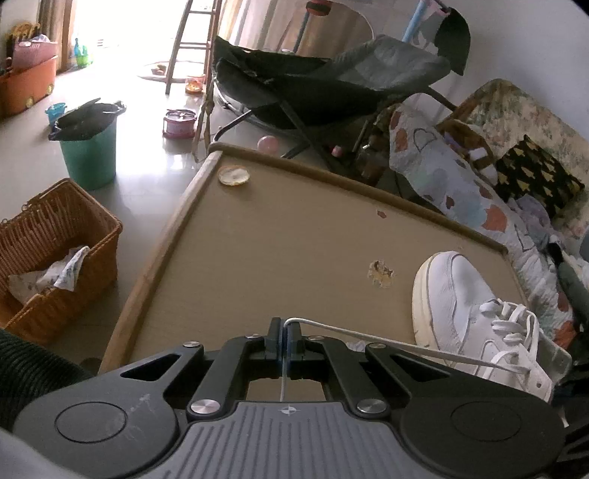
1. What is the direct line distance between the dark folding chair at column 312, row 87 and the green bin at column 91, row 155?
approx. 72.2 centimeters
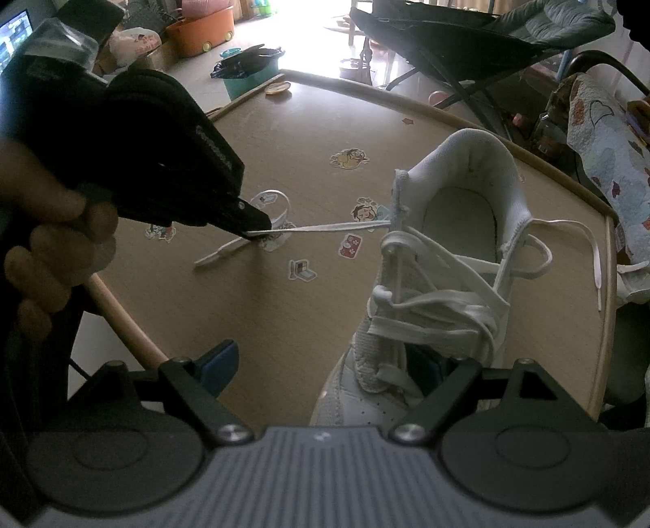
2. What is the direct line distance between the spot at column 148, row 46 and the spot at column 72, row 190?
approx. 215.4 centimeters
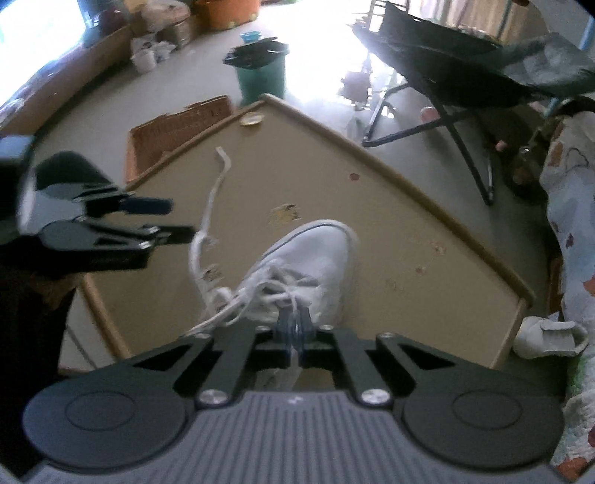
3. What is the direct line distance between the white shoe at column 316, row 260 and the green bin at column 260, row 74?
approx. 98.5 centimeters
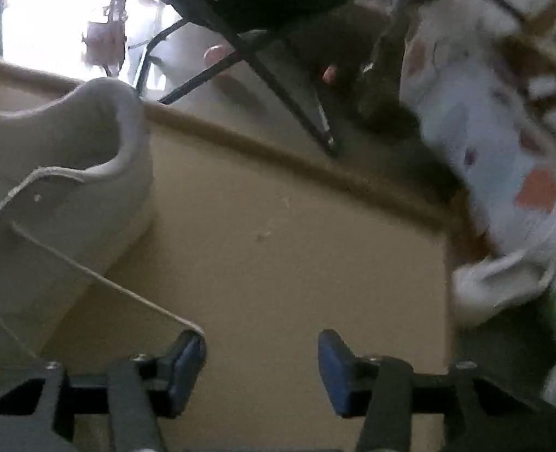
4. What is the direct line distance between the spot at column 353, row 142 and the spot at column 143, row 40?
approx. 79.9 centimeters
